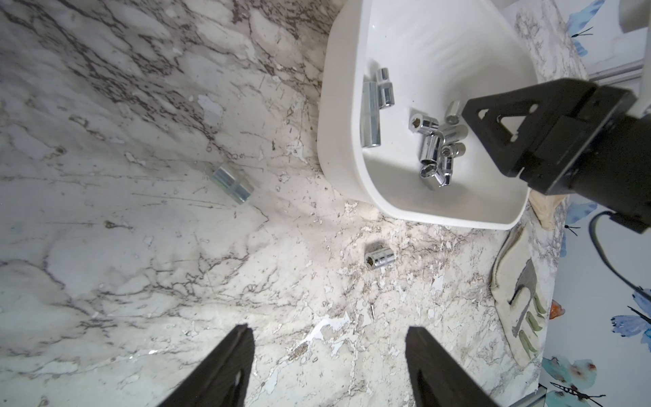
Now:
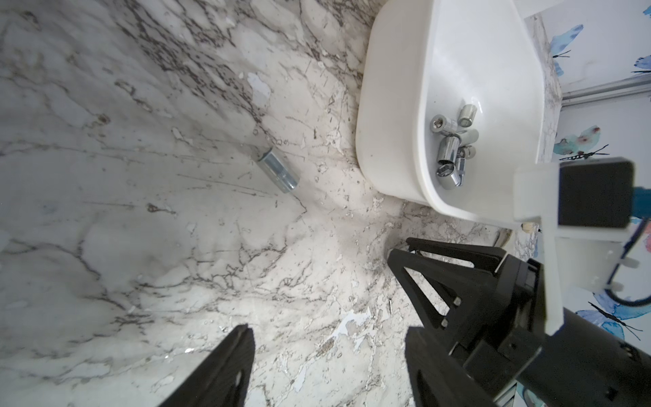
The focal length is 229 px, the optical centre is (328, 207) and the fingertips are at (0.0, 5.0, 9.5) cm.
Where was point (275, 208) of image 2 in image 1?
[234, 218]
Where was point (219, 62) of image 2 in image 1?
[168, 89]
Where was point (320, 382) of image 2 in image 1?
[295, 385]
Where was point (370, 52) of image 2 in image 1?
[326, 61]
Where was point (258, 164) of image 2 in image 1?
[211, 179]
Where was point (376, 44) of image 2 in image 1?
[330, 53]
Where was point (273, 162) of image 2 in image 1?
[223, 176]
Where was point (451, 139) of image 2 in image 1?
[433, 138]
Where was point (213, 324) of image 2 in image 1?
[176, 328]
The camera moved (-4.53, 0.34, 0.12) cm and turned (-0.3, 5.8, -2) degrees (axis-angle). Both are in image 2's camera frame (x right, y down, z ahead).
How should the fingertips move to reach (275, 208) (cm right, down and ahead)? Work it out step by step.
Same point in image 1: (234, 218)
Lens distortion: small
With the camera's turn undone = (234, 218) rotated by (0.3, -5.8, 2) degrees = (205, 213)
Shift in x = 205 - 275 = -70 px
Pixels from centre = 205 - 328 = -123 px
Depth = (focal length · move right - pixels from centre · move ahead) / shift = (229 · (-4.53) - (-123) · 0.12) / (-70) = (-1037.37 - (-14.76)) / (-70) = -1022.61 / (-70) = 14.6 cm
Right of the camera = (x - centre x) · depth / focal length = (275 - 328) · 14.6 / 229 = -3.4 cm
Down from the camera = (y - centre y) · depth / focal length = (208 - 207) · 14.6 / 229 = 0.1 cm
From the fingertips = (right, down, depth) - fingertips = (-3.4, 0.1, 14.6) - (0.0, 5.0, 9.5) = (-3.4, -4.9, 5.1) cm
Would the fingertips close on that exact spot? no
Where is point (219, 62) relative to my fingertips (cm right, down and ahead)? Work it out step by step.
Same point in image 1: (168, 89)
Lens distortion: small
With the camera's turn undone = (168, 89) rotated by (0.3, -5.8, 2) degrees = (135, 71)
Shift in x = 135 - 219 = -84 px
Pixels from centre = 135 - 328 = -193 px
Depth = (focal length · move right - pixels from centre · move ahead) / shift = (229 · (-4.53) - (-193) · 0.12) / (-84) = (-1037.37 - (-23.16)) / (-84) = -1014.21 / (-84) = 12.1 cm
Right of the camera ≈ -5.8 cm
Down from the camera ≈ -7.2 cm
From the fingertips = (right, down, depth) - fingertips = (-5.8, -7.2, 12.1) - (0.0, 5.0, 9.5) = (-5.8, -12.2, 2.6) cm
Would the fingertips close on that exact spot? no
